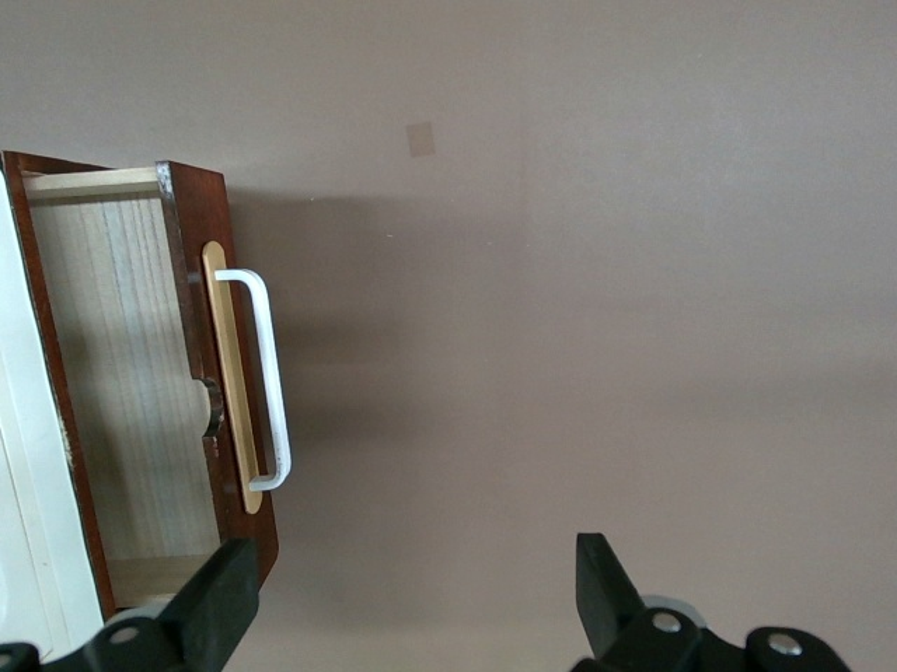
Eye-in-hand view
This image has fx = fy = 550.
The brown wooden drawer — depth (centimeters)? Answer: around 39.1 cm
